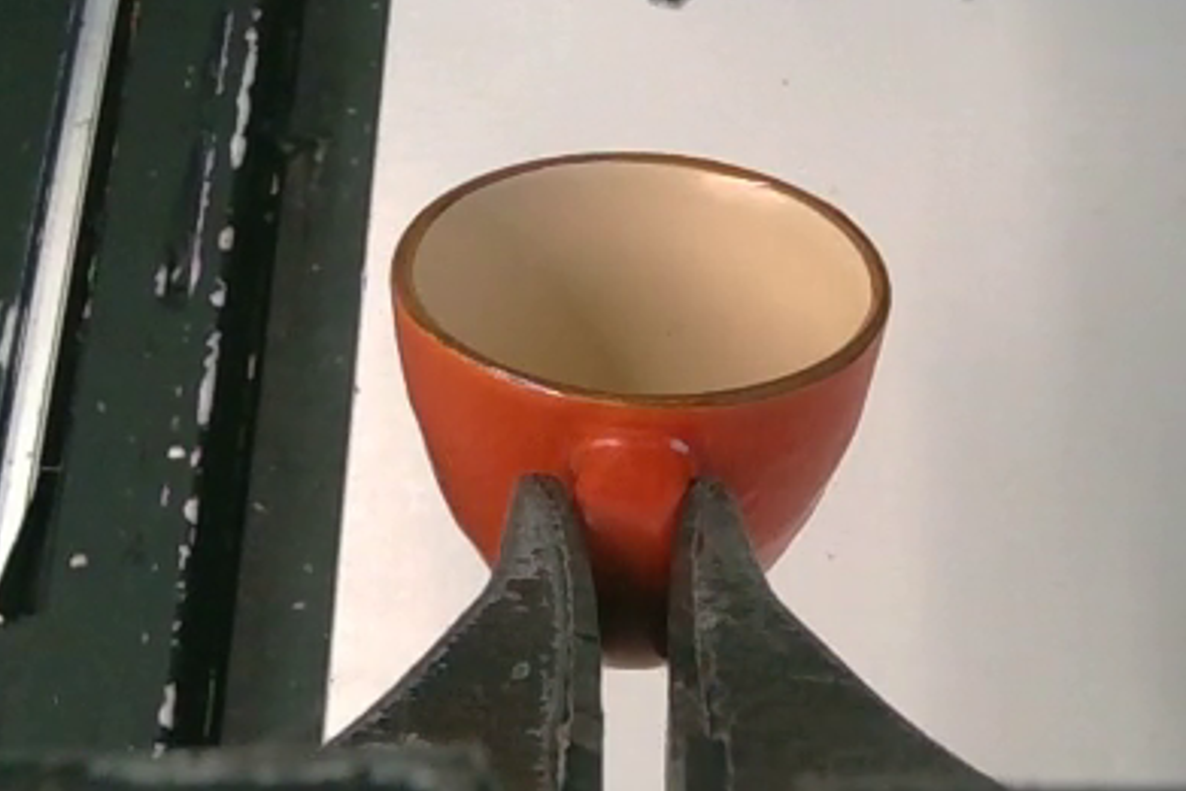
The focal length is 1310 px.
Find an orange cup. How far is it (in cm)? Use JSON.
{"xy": [641, 292], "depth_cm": 18.7}
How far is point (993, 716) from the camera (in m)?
0.32
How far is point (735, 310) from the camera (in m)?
0.19
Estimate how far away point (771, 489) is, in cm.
15.5
